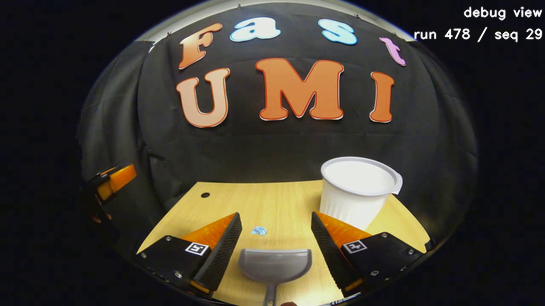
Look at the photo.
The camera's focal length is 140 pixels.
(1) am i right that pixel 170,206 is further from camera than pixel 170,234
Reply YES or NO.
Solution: YES
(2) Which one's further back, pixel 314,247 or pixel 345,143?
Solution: pixel 345,143
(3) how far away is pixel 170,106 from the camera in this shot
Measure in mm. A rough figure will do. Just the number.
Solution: 499
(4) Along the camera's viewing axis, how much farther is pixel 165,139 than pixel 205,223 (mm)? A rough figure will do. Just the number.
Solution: 174
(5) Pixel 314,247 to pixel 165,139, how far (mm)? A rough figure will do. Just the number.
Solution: 826
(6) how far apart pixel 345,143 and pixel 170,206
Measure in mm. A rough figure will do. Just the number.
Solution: 1023
